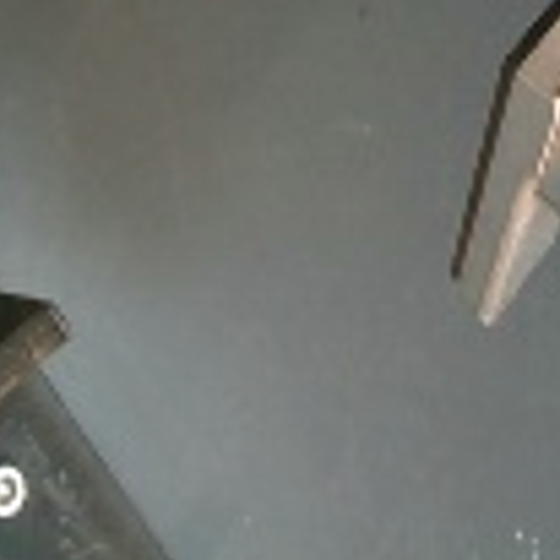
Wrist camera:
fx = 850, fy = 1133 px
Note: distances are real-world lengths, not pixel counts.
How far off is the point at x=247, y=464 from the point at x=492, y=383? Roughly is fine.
approximately 10 cm
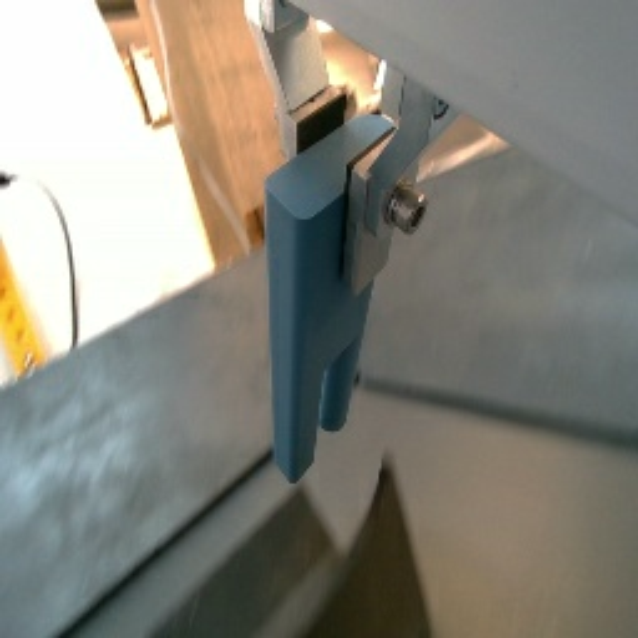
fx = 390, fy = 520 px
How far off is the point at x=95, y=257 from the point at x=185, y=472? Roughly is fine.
approximately 28 cm
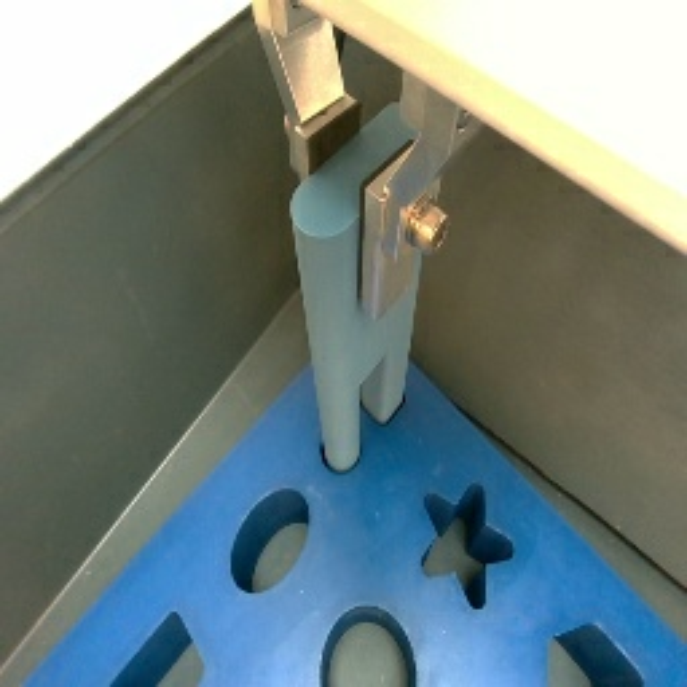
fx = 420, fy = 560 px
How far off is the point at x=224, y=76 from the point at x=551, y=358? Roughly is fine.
approximately 23 cm
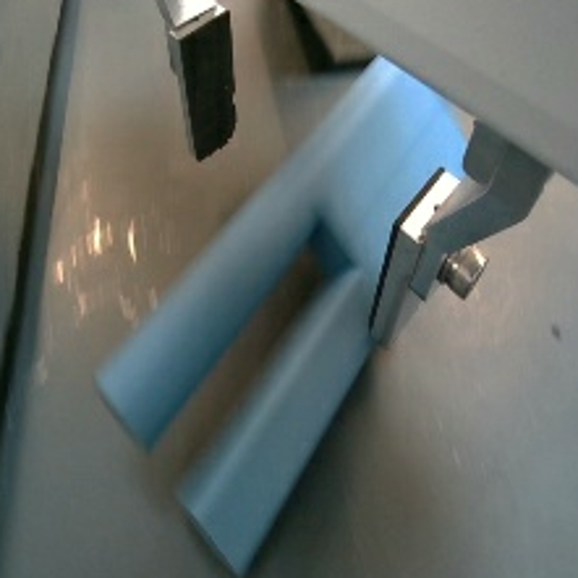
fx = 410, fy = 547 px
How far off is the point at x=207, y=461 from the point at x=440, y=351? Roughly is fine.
approximately 9 cm
